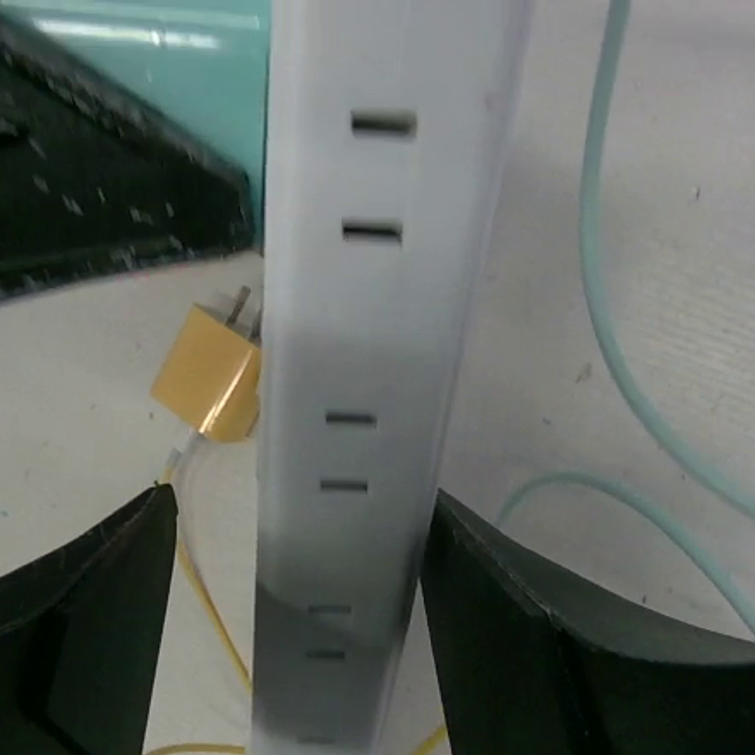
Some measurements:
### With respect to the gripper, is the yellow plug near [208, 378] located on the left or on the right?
Left.

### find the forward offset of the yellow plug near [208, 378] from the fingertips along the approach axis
About 10.1 cm.

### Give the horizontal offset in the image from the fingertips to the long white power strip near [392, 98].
Right: 1.2 cm.

